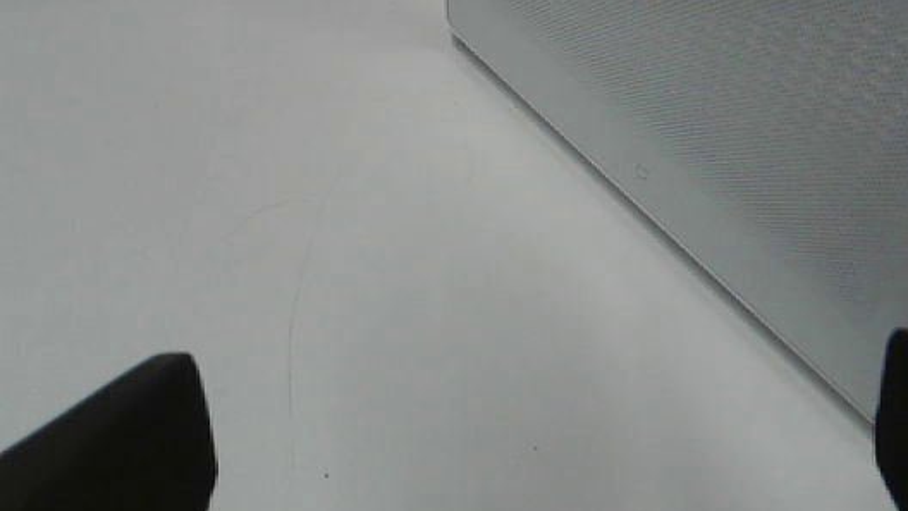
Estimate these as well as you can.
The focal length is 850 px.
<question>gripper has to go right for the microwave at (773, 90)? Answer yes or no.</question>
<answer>yes</answer>
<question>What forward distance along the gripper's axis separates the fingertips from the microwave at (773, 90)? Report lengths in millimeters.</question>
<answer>~230 mm</answer>
